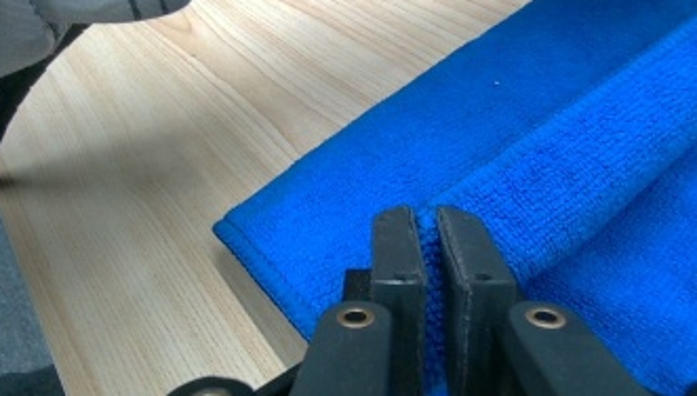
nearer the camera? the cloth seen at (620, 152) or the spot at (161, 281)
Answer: the cloth seen at (620, 152)
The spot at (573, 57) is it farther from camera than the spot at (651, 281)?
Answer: yes
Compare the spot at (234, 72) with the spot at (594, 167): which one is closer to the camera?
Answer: the spot at (594, 167)
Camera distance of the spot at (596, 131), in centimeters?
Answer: 13.2 centimeters
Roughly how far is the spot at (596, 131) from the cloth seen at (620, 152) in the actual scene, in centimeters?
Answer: 0.9 centimeters
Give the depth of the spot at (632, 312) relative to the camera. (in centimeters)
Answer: 12.3 centimeters
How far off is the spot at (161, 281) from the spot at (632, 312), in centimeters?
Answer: 16.0 centimeters
